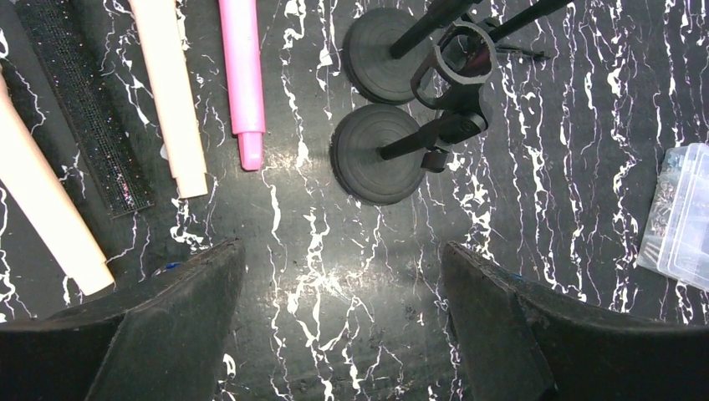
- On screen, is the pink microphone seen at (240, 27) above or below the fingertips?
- above
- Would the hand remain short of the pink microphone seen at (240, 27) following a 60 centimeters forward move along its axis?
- nope
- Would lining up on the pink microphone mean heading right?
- nope
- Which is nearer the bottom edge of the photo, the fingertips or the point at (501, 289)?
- the point at (501, 289)
